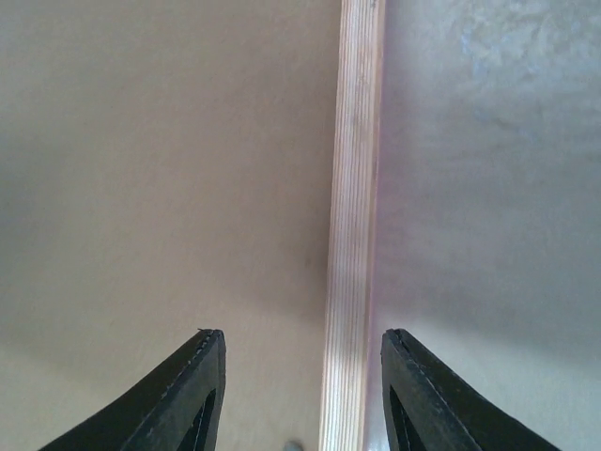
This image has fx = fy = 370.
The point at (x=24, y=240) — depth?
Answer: about 17.9 centimeters
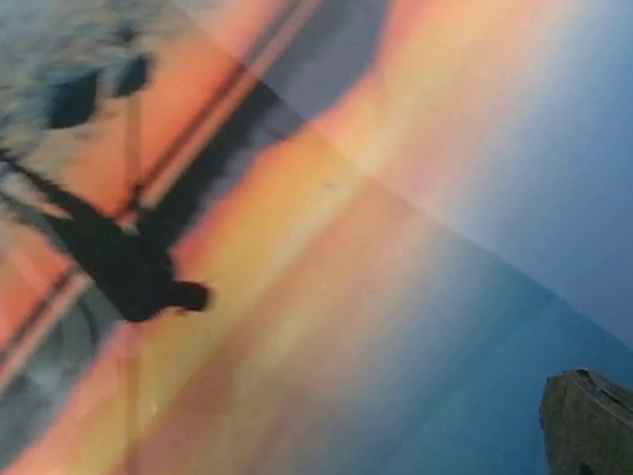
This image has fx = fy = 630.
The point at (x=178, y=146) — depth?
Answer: about 17.1 centimeters
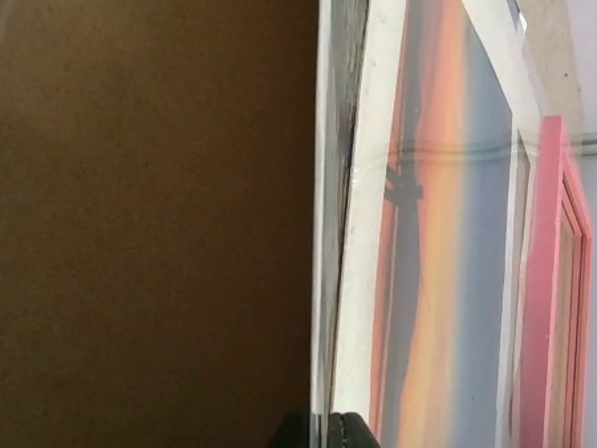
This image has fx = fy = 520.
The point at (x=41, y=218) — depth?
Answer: about 7.4 centimeters
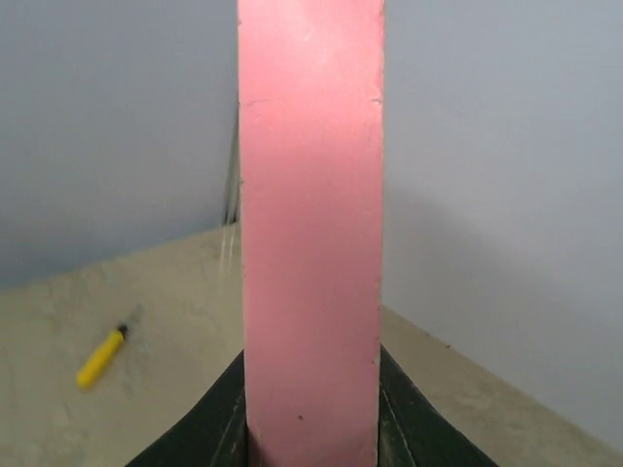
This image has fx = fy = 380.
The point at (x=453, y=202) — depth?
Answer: about 58.2 centimeters
